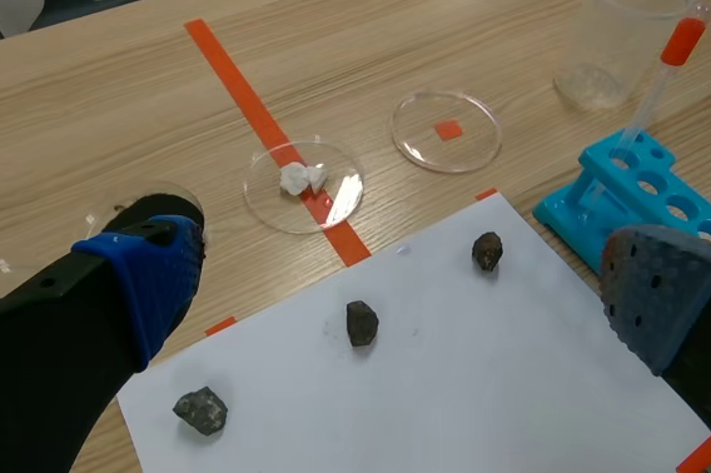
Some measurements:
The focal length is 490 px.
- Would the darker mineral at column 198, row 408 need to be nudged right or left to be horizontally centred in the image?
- right
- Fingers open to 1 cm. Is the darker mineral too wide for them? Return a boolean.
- true
